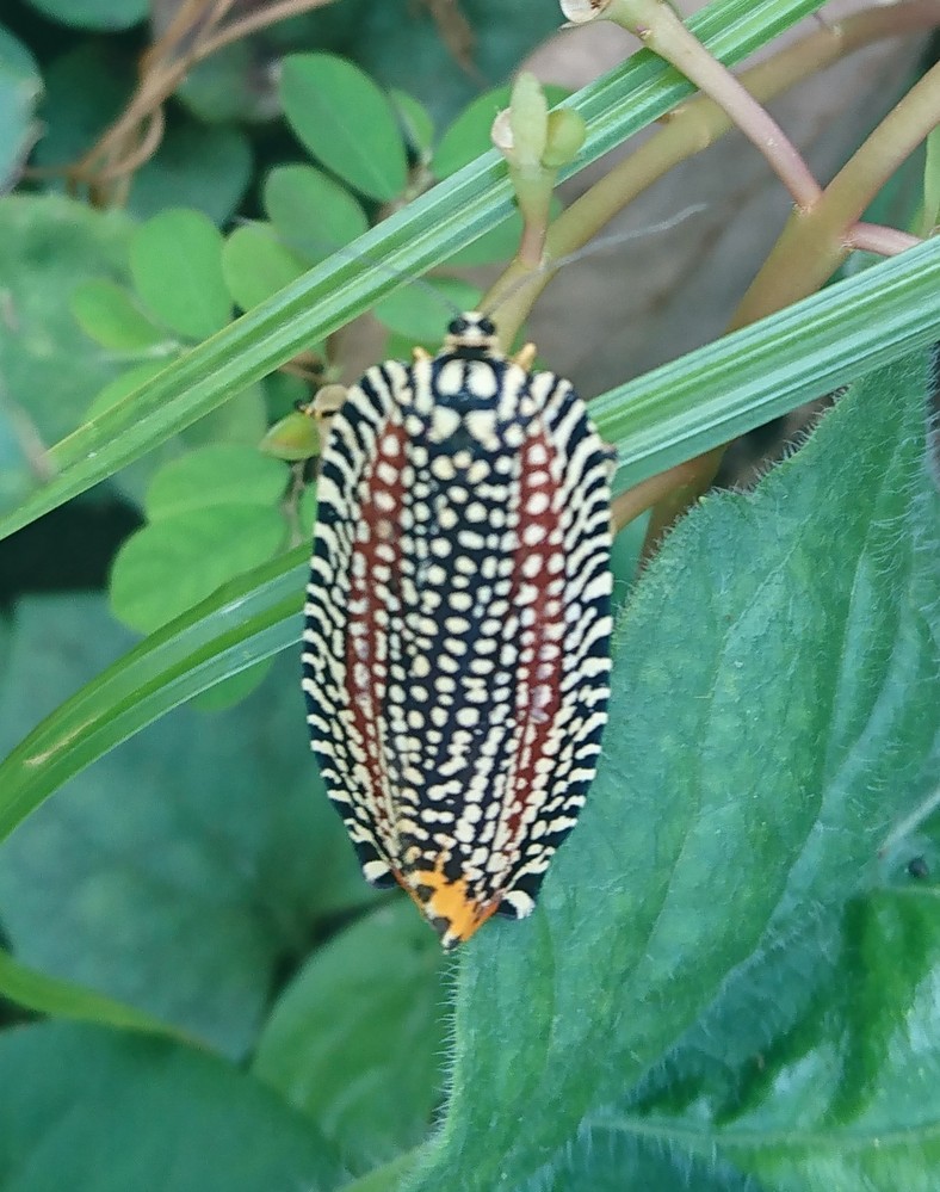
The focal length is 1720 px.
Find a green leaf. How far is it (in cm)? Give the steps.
Position in the image: (363, 1036)
Edge pixels: (344, 1157), (384, 907)
Span in the image = √((384 − 344)² + (1157 − 907)²) = 253 px
True span ≈ 1.4 cm
Distance = focal length × true span / span in the image = 1720 × 1.4 / 253 = 9.5 cm
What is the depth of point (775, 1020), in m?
0.077
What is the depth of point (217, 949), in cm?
9.7
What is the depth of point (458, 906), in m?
0.065
